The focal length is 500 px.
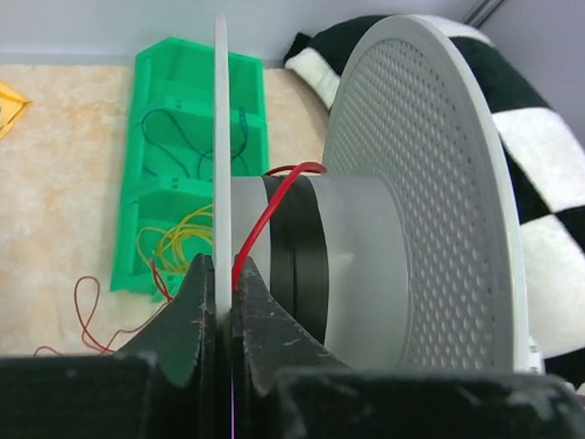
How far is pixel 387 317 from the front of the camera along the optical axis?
0.17 m

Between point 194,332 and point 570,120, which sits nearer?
point 194,332

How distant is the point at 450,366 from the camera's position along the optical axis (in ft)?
0.46

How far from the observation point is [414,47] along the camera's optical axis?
160 millimetres

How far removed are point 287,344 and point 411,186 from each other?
0.310ft

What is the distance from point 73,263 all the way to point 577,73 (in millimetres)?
825

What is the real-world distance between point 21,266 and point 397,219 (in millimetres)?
494

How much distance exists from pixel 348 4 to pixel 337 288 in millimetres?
776

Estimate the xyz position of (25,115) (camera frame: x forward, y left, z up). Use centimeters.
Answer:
(61.4, 35.1, 13.6)

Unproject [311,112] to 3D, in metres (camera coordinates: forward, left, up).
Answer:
(0.848, -0.029, 0.180)

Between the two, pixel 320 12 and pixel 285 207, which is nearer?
pixel 285 207

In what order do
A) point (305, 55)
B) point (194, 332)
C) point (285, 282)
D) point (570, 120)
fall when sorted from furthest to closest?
point (570, 120) → point (305, 55) → point (285, 282) → point (194, 332)

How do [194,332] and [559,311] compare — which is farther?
[559,311]

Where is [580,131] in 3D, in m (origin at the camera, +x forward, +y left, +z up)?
(0.875, -0.465, 0.145)

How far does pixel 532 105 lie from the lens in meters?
0.74

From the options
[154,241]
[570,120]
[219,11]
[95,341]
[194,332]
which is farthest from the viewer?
[570,120]

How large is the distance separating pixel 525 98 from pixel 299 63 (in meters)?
0.34

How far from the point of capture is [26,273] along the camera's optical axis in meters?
0.53

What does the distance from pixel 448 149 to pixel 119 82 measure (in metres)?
0.66

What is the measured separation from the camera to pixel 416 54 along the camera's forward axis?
6.27 inches

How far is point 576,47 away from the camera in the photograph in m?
0.86

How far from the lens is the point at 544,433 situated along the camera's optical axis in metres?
0.03

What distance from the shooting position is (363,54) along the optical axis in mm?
195
